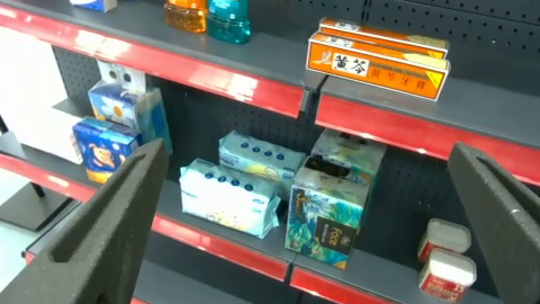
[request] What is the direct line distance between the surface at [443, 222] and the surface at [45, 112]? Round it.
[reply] 94 cm
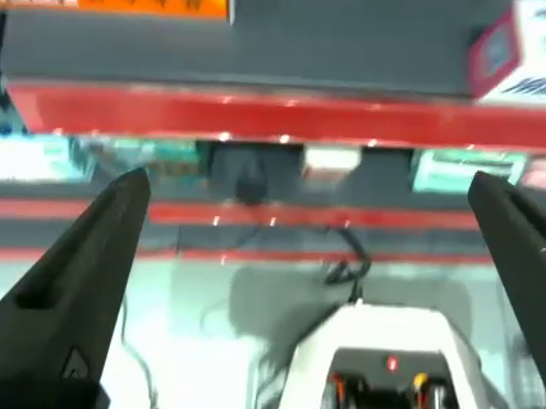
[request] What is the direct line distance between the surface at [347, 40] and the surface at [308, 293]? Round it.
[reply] 90 cm
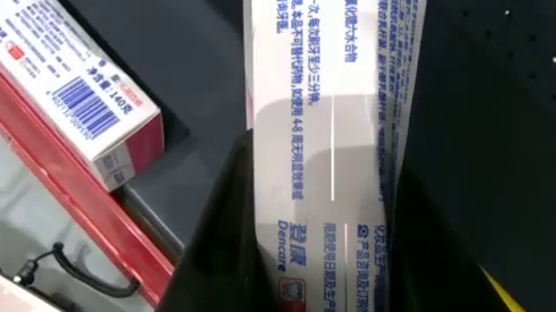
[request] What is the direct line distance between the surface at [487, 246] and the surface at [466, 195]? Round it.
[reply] 4 cm
